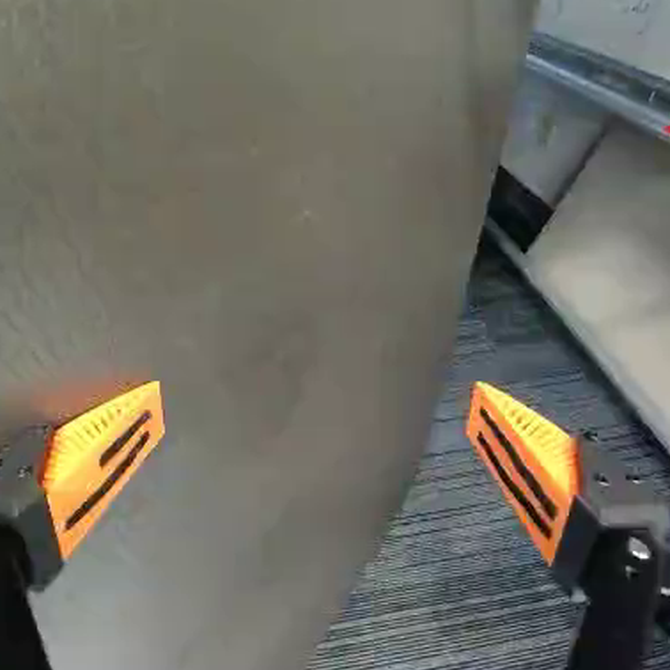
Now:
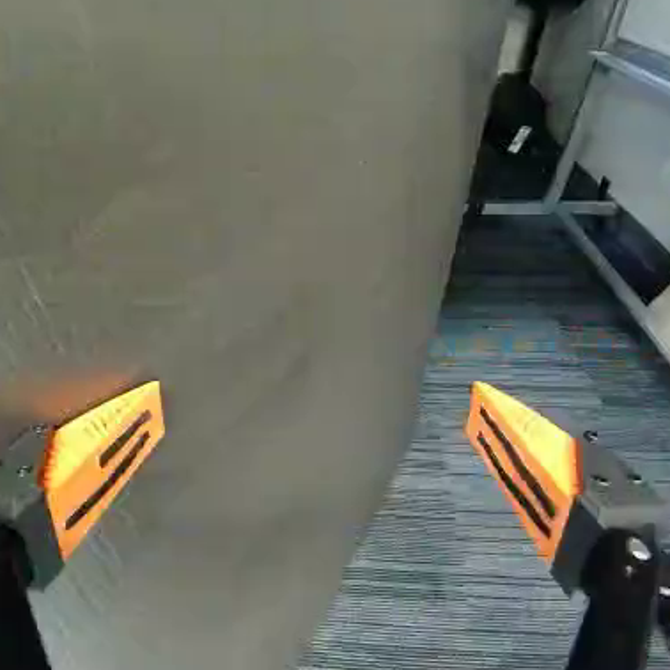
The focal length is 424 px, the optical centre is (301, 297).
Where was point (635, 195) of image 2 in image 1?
[510, 154]
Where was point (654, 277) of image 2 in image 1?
[529, 226]
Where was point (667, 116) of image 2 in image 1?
[523, 78]
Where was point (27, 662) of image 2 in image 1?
on the gripper
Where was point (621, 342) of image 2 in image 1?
[506, 288]
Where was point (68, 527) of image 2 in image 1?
on the gripper
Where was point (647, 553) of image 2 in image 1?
on the gripper
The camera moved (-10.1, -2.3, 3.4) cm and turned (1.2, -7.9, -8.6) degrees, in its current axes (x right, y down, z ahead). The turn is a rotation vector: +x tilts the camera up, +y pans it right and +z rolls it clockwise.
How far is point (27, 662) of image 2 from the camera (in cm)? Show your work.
Match in image 1: it moves with the camera, so can't triangulate
Estimated depth ~ 7.9 cm
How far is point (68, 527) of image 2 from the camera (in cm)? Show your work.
Match in image 1: it moves with the camera, so can't triangulate
Estimated depth ~ 12.8 cm
